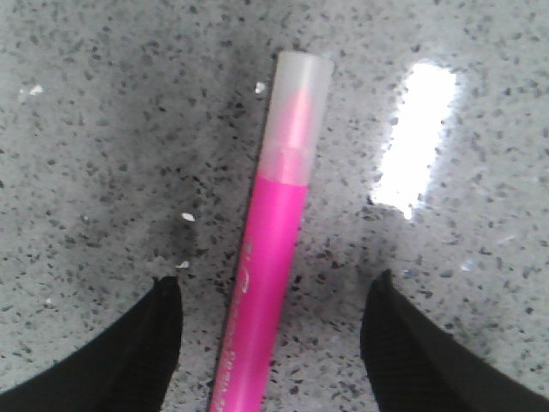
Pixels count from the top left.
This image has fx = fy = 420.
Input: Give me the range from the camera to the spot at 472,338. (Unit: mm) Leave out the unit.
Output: 131
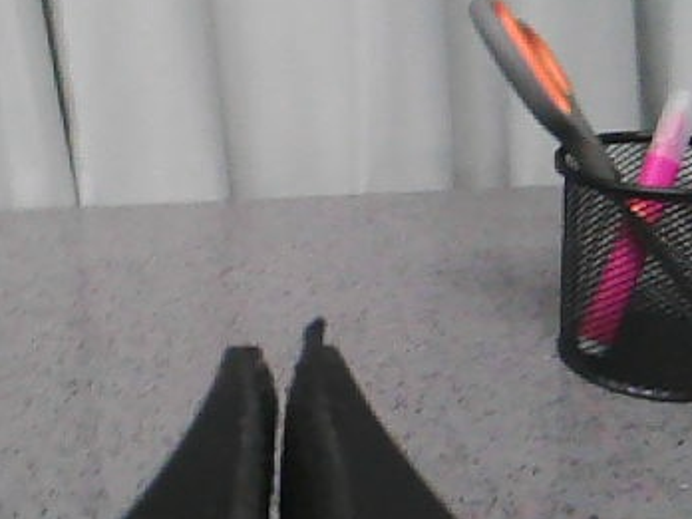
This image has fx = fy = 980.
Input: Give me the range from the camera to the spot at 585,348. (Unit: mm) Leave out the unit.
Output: 453
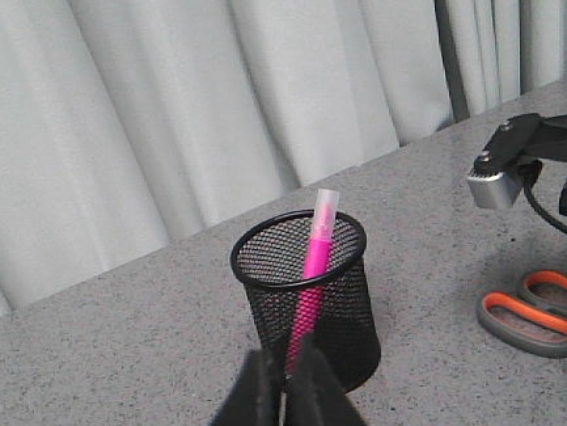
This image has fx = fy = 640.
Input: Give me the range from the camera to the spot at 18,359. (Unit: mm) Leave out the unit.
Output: 524
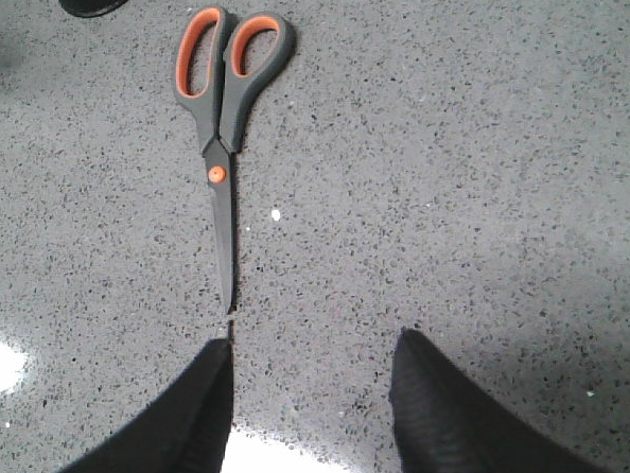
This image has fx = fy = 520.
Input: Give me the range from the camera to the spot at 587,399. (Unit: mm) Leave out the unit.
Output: 218
